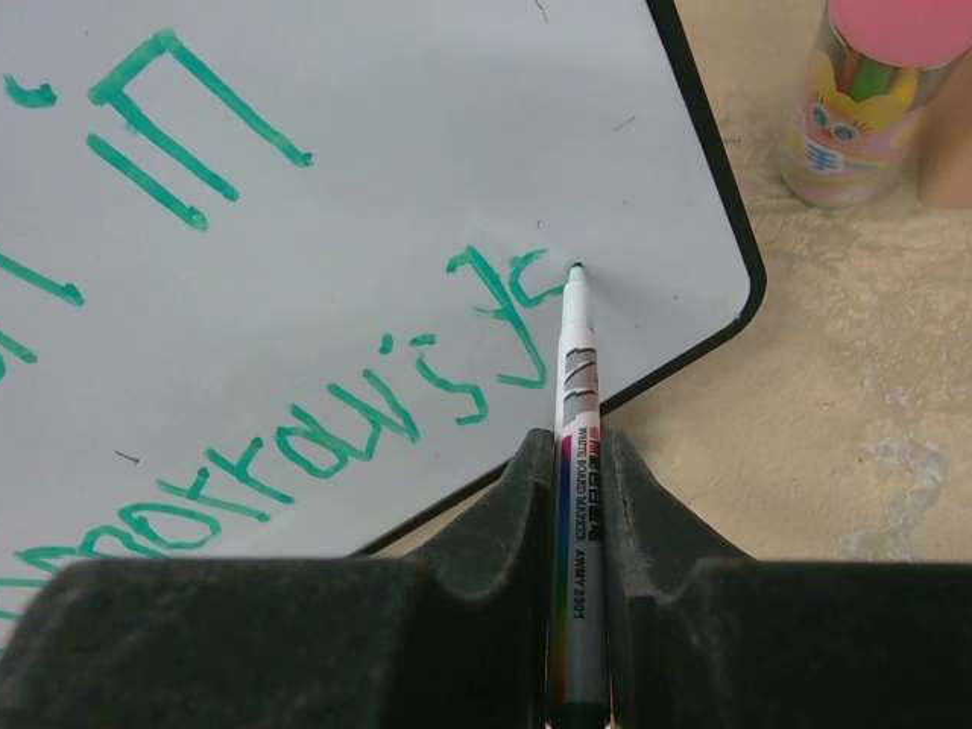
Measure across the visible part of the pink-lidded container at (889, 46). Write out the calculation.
Real span ≈ 3.9 cm
Edges: (813, 45), (924, 112)
Apparent span = √((924 - 813)² + (112 - 45)²) = 130 px
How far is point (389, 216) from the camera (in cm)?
16.9
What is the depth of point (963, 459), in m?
0.24
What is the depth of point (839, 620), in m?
0.03
